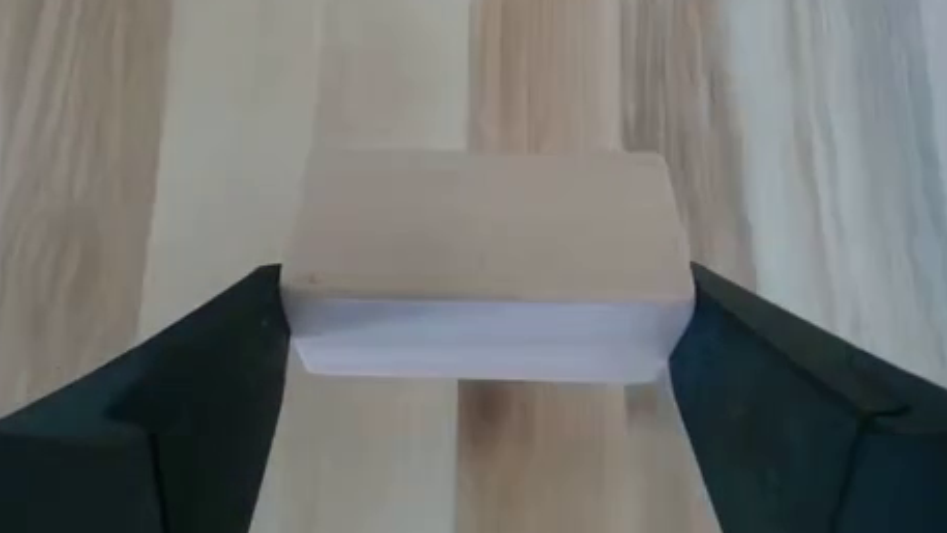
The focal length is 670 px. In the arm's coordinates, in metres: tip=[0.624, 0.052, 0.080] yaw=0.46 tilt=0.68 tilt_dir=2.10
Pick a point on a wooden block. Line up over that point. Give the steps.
Wooden block: at (485, 262)
Spot straight below the gripper: (462, 296)
Gap right in the image ≈ 0.004 m
Gap up in the image ≈ 0.004 m
Image right, in the arm's axes = (cos(yaw), sin(yaw)) = (cos(0.46), sin(0.46)) = (0.896, 0.444)
Image up, in the arm's axes = (-sin(yaw), cos(yaw)) = (-0.444, 0.896)
Move = gap right × image right + gap up × image up = 0.004 × (0.896, 0.444) + 0.004 × (-0.444, 0.896) = (0.002, 0.005) m
Target = tip + move = (0.624, 0.052) + (0.002, 0.005) = (0.626, 0.057) m
Distance to move = √(0.002² + 0.005²) = 0.005 m
Lined up to begin with (within 0.02 m)? 0.005 < 0.02, so yes
